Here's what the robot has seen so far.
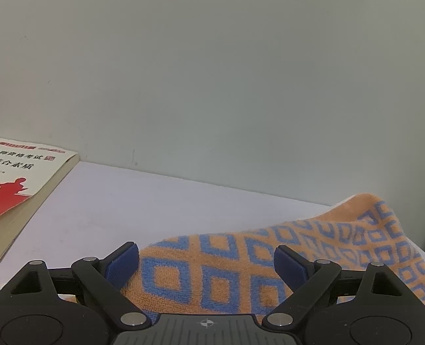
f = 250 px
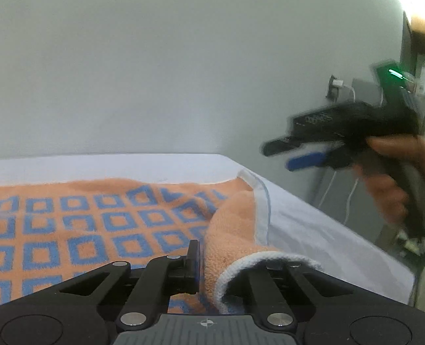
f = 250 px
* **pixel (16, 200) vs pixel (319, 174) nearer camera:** Pixel (16, 200).
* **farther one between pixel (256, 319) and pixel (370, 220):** Pixel (370, 220).
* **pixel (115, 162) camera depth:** 0.39 meters.
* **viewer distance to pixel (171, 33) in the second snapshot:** 0.41 meters.
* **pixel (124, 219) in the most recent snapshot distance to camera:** 0.24 meters.
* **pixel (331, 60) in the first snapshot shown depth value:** 0.33 meters.
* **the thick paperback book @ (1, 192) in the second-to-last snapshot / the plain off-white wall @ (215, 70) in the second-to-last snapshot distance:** 0.30 meters.
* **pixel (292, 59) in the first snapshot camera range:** 0.33 meters.
